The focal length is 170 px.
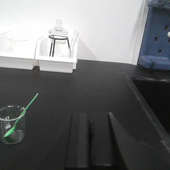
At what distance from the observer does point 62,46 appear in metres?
0.724

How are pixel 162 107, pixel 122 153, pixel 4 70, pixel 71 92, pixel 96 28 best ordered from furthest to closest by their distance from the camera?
pixel 96 28 > pixel 162 107 > pixel 4 70 > pixel 71 92 > pixel 122 153

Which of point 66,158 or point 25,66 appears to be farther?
point 25,66

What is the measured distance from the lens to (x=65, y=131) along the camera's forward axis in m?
0.097

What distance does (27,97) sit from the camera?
1.662ft

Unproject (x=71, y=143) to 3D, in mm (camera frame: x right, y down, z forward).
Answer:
(-7, 28, 86)

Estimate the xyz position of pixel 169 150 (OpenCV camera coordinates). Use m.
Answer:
(0.175, 0.135, 0.365)

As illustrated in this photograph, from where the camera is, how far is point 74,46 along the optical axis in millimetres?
691

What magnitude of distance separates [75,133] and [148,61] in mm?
780

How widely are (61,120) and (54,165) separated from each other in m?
0.359

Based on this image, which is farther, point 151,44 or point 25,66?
point 151,44

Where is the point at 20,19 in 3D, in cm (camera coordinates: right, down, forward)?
(-29.9, -30.4, 81.7)

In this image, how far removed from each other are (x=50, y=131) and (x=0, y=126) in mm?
101

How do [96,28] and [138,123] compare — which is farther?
[96,28]

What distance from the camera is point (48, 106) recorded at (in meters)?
0.475

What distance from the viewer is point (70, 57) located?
0.738 meters

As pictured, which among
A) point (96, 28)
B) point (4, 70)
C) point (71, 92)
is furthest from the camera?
point (96, 28)

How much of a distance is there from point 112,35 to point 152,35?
7.39 inches

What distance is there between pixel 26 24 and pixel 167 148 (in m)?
0.765

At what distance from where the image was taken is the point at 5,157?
0.316 metres

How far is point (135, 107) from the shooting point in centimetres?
51.0

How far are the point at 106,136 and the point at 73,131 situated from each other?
0.058 ft

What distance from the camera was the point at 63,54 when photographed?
738mm
